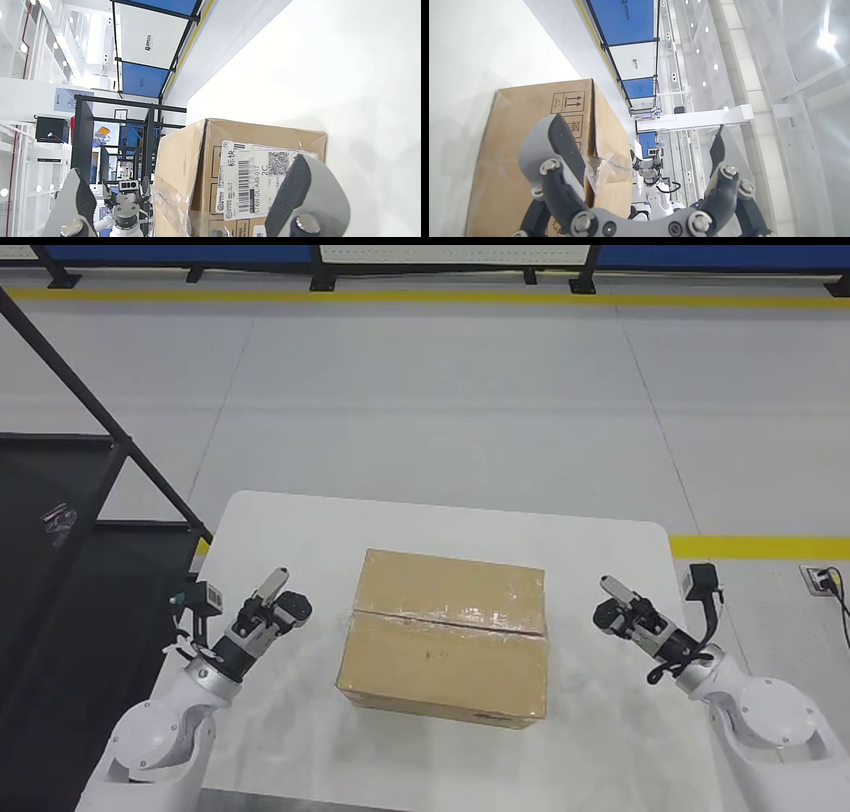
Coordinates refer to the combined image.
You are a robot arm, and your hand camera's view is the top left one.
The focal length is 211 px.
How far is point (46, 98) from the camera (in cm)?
366.7
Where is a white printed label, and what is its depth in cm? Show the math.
Position in the image: (255, 174)
Edge pixels: (260, 216), (270, 146)
Apparent size = √((270 - 260)² + (216 - 146)²) = 71 px
Physical size ≈ 7.4 cm
Distance from the camera = focal length × physical size / apparent size = 211 × 7.4 / 71 = 22.0 cm
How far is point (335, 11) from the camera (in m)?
0.25
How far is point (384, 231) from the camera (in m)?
0.19
